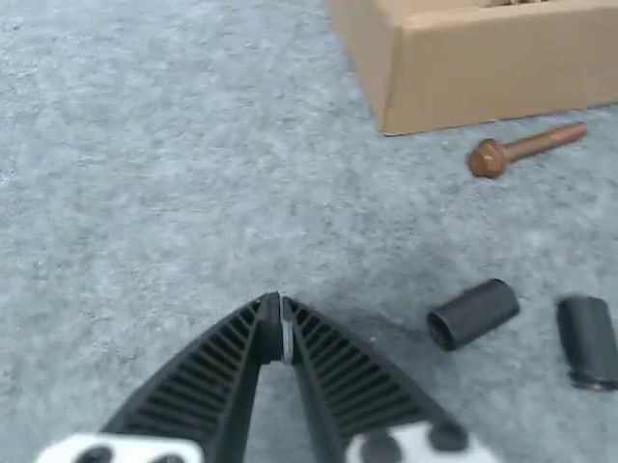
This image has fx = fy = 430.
Measured in 3D, the distance from point (x=537, y=56) to point (x=40, y=136) is 26.2cm.
As far as I can tell, point (x=504, y=211) is 22.0cm from the camera.
Of point (x=40, y=136) and point (x=460, y=419), nearest the camera position is point (x=460, y=419).
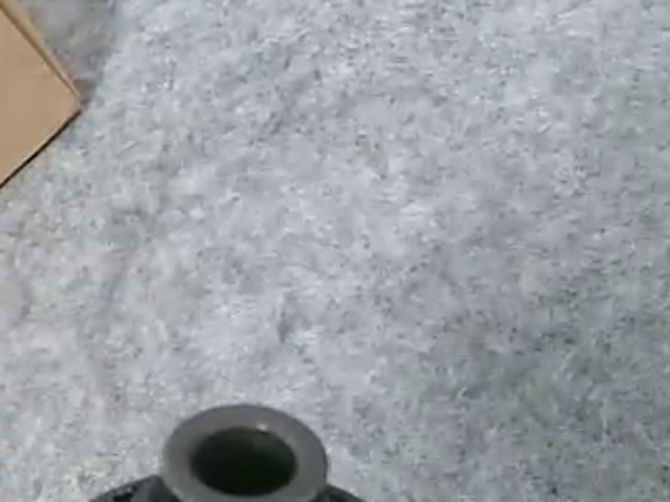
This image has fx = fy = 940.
Measured in 3D, the distance from point (x=309, y=253) to point (x=87, y=496) is 9.2cm.
As far as I can tell, point (x=40, y=141) is 31.3cm from the camera.
Of point (x=87, y=496) and point (x=53, y=221), nearest the camera position is point (x=87, y=496).
